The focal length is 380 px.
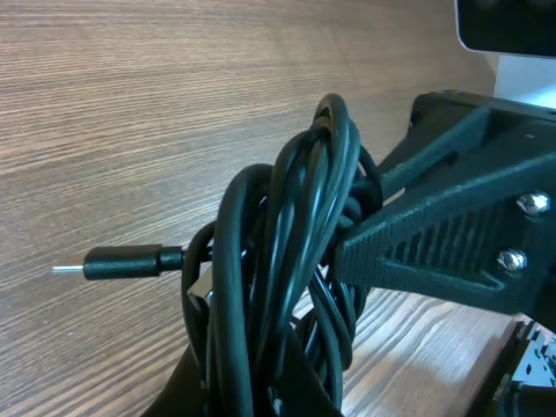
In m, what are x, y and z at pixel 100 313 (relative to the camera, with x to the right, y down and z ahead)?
(-0.107, 0.063, 0.216)

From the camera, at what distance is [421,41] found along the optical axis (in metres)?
0.626

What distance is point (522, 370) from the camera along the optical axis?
0.426 m

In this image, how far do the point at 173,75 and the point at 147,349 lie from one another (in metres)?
0.213

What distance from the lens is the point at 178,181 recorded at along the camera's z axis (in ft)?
0.907

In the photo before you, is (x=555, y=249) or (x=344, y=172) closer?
(x=344, y=172)

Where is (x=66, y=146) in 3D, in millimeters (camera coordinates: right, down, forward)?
(-139, -41, 234)

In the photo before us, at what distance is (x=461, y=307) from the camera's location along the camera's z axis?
44.8cm

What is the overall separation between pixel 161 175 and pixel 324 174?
0.661ft

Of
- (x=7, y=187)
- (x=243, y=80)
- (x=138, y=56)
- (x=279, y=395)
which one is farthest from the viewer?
(x=243, y=80)

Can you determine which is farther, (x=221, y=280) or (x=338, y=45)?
(x=338, y=45)

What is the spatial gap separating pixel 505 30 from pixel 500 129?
33 millimetres

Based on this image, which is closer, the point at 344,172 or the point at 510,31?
the point at 344,172

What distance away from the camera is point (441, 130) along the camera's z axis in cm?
14.1

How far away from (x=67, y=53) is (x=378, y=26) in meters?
0.445

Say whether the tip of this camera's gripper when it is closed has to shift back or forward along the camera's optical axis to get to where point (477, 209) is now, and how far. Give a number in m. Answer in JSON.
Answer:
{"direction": "forward", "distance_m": 0.023}

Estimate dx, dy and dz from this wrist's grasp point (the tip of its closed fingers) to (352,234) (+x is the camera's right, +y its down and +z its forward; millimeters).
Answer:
(31, -26, 17)

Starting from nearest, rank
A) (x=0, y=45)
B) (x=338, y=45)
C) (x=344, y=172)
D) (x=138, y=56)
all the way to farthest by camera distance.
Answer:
1. (x=344, y=172)
2. (x=0, y=45)
3. (x=138, y=56)
4. (x=338, y=45)

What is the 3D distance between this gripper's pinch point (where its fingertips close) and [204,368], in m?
0.028

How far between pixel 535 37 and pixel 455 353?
0.369 meters

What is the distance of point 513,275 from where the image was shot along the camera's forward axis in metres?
0.130

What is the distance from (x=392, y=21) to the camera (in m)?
0.587

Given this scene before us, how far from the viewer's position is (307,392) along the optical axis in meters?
0.062

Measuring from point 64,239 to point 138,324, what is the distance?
0.228 feet

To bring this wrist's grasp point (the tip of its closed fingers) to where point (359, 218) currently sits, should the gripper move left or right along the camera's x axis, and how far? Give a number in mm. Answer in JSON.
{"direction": "right", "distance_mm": 34}

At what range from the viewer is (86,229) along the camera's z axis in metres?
0.226

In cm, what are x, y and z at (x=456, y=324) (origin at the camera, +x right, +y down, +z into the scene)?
(19.7, 12.9, 43.2)
